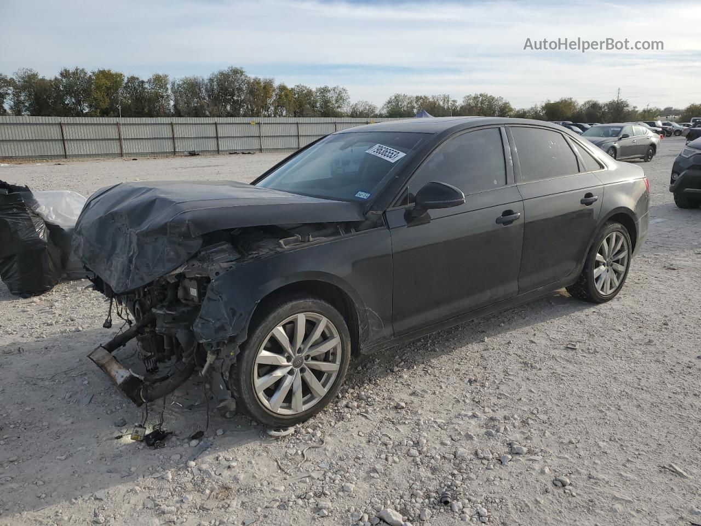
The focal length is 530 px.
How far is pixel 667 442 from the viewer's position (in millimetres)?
2951

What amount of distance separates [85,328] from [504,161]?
151 inches

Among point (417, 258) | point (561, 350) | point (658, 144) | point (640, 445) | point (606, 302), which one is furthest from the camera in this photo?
point (658, 144)

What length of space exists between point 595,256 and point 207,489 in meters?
3.86

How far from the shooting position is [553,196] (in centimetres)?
439

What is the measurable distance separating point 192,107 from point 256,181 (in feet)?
187

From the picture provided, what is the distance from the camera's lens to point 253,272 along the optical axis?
9.48 feet

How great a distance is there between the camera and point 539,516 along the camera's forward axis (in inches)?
95.2

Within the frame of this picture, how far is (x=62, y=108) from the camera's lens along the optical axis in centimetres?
5250

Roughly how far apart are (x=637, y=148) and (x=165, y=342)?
884 inches

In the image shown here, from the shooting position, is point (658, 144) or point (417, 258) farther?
point (658, 144)

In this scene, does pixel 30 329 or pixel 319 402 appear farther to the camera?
pixel 30 329

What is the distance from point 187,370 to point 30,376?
148 cm

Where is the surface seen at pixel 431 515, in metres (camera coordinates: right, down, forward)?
(0.37, 1.16, 2.45)

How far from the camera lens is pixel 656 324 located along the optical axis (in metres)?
4.66

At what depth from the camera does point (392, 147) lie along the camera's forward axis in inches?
152

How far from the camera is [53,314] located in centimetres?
511

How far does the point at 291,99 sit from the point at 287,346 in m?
67.4

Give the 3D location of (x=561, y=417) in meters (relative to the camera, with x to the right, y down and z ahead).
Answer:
(1.28, 0.94, 3.24)

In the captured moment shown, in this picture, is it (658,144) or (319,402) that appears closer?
(319,402)

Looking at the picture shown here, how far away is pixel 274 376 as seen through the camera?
120 inches

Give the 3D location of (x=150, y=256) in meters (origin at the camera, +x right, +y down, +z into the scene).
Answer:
(-1.10, -0.03, 2.94)

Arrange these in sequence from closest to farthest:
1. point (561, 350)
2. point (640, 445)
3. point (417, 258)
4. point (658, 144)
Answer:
1. point (640, 445)
2. point (417, 258)
3. point (561, 350)
4. point (658, 144)
